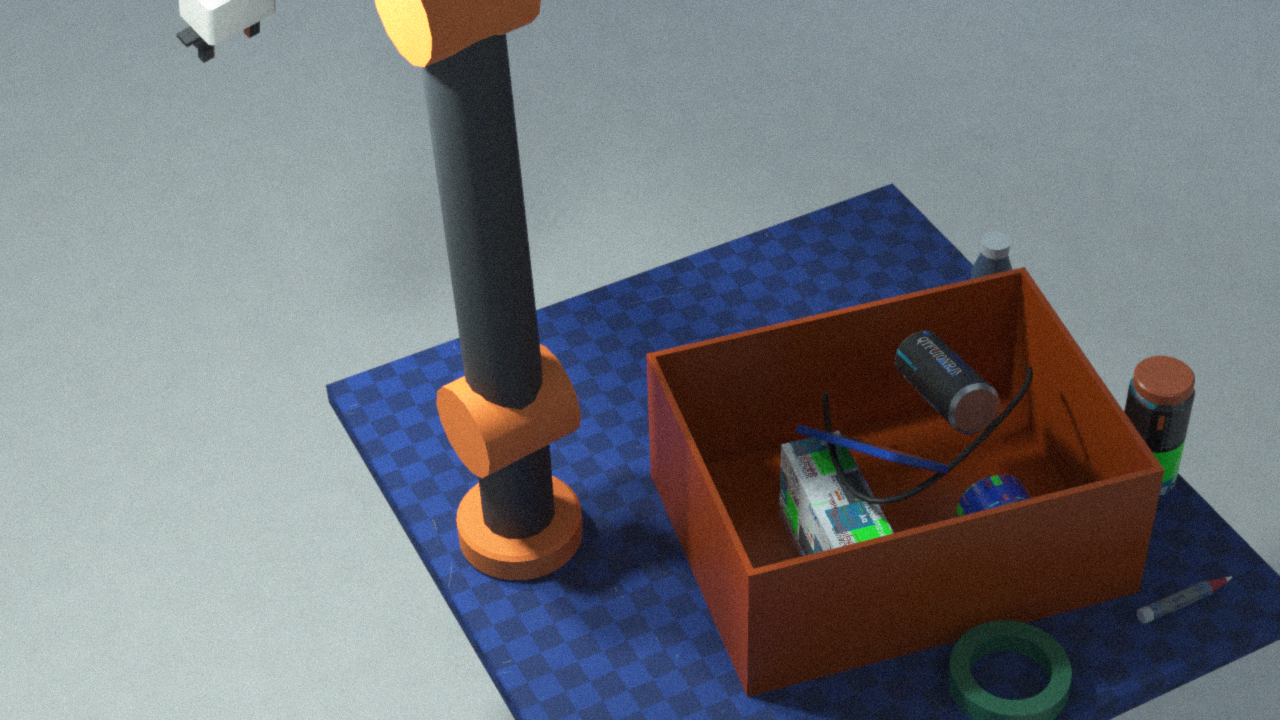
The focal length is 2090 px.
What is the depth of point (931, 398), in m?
2.00
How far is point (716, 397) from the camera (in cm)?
209.3
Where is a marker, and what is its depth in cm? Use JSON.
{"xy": [1179, 600], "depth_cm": 199.1}
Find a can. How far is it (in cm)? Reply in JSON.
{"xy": [947, 382], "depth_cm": 197.7}
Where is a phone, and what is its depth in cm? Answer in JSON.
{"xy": [872, 449], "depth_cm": 190.5}
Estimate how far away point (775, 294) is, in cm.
234.8
